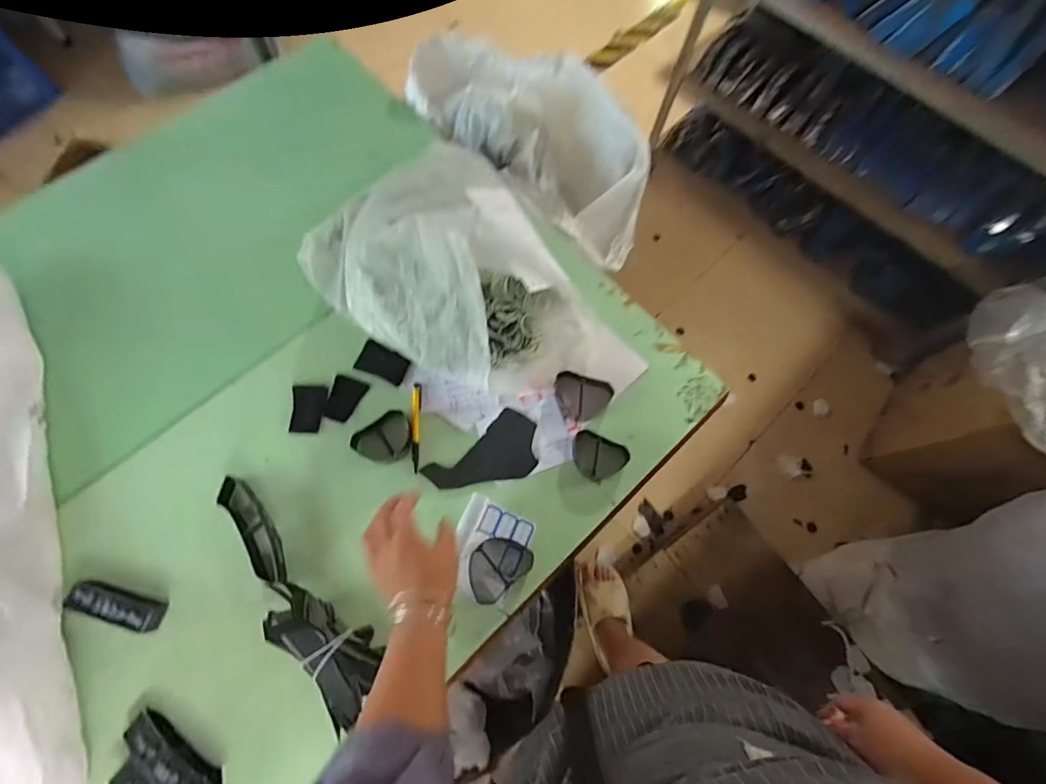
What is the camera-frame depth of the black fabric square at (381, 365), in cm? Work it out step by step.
Edges: (359, 353), (406, 376)
Actual size parallel to the image plane ≈ 8.0 cm
Size in the image = √((406 − 359)² + (376 − 353)²) = 52 px
Focal length ≈ 460 px
Depth = focal length × actual size / size in the image = 460 × 8.0 / 52 = 70.8 cm
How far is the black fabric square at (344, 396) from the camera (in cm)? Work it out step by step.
Edges: (354, 378), (337, 422)
Actual size parallel to the image plane ≈ 7.1 cm
Size in the image = √((354 − 337)² + (422 − 378)²) = 47 px
Depth = focal length × actual size / size in the image = 460 × 7.1 / 47 = 69.5 cm
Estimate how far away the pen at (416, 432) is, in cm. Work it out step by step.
Edges: (418, 383), (414, 472)
Actual size parallel to the image plane ≈ 13.1 cm
Size in the image = √((418 − 414)² + (472 − 383)²) = 89 px
Depth = focal length × actual size / size in the image = 460 × 13.1 / 89 = 67.7 cm
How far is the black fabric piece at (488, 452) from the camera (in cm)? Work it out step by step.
Edges: (440, 489), (535, 423)
Actual size parallel to the image plane ≈ 17.0 cm
Size in the image = √((535 − 440)² + (489 − 423)²) = 116 px
Depth = focal length × actual size / size in the image = 460 × 17.0 / 116 = 67.4 cm
